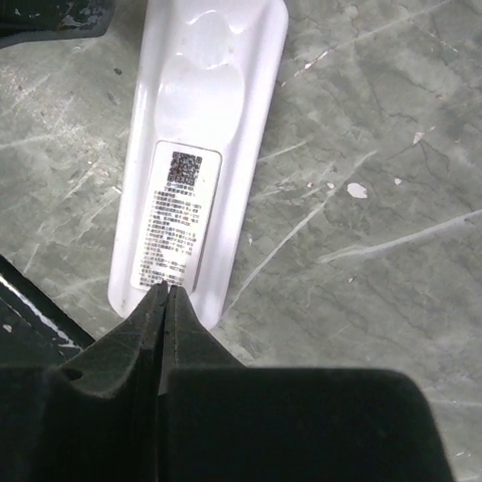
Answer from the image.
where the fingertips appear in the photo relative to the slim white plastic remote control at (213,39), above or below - below
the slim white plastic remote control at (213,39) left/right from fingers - right 1.5 centimetres
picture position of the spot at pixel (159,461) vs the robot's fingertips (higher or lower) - lower
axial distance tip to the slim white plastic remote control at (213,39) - 6.1 centimetres
